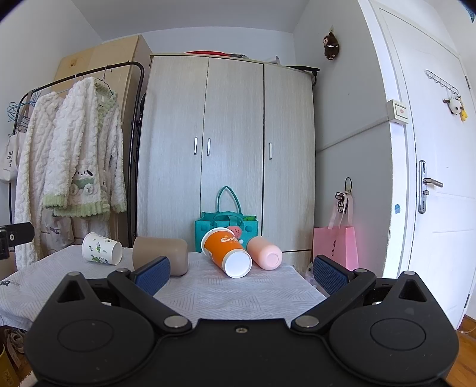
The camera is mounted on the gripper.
Query: Which of the tan tumbler near <159, 246> or the pink cup near <265, 252> does not have the other one to its left, from the camera's view?
Result: the tan tumbler
Query: To slide the pink bag near <336, 246> away from the centre of the photo, which side of it should you push on, left or right?
Result: left
Query: Seen from the camera, does reaching the pink cup near <265, 252> from its left put the hand between the tan tumbler near <159, 246> and the pink cup near <265, 252>?
Result: yes
